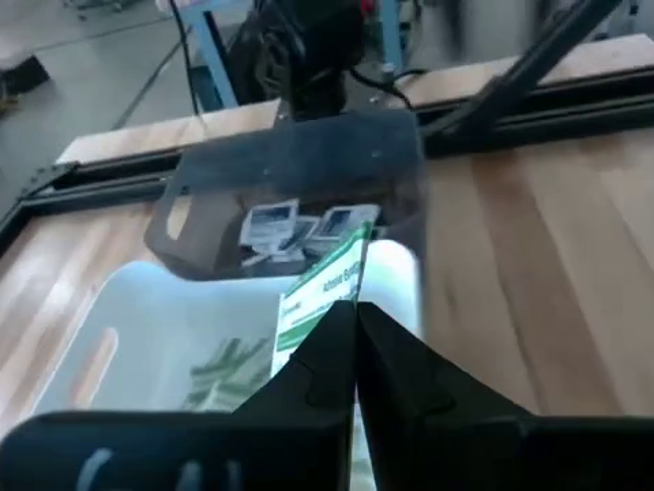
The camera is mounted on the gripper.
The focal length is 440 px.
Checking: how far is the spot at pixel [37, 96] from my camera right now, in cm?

About 346.2 centimeters from the camera.

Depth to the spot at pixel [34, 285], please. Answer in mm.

The depth is 422 millimeters.

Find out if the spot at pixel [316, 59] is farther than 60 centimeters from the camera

no

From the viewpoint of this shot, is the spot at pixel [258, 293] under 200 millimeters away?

no

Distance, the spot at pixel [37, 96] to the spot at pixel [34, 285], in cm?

approx 385.2 centimeters

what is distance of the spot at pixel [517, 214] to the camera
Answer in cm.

34.4 centimeters or so.

